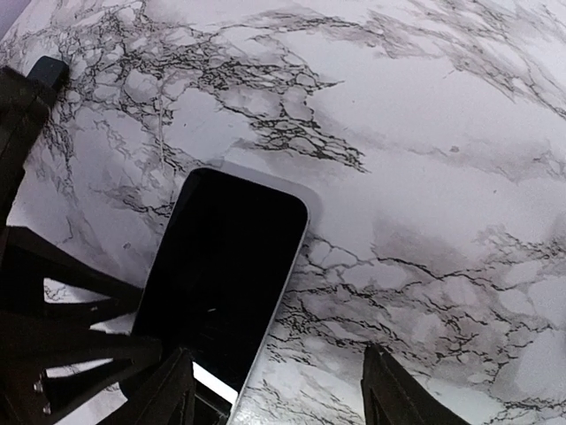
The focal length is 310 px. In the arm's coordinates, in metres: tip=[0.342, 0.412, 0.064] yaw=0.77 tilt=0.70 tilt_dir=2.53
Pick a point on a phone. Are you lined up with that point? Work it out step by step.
Phone: pixel (234, 235)
Going straight down, the gripper lands at: (295, 337)
Gap right in the image ≈ -0.029 m
Gap up in the image ≈ 0.052 m
Image right, in the arm's axes = (cos(yaw), sin(yaw)) = (cos(0.77), sin(0.77)) = (0.718, 0.696)
Image up, in the arm's axes = (-sin(yaw), cos(yaw)) = (-0.696, 0.718)
Move = gap right * image right + gap up * image up = -0.029 * (0.718, 0.696) + 0.052 * (-0.696, 0.718) = (-0.057, 0.017) m
Goal = tip + move = (0.342, 0.412) + (-0.057, 0.017) = (0.285, 0.429) m
Length of the move = sqrt((-0.057)^2 + 0.017^2) = 0.059 m
Lined up (within 0.02 m)? 0.059 >= 0.02, so no
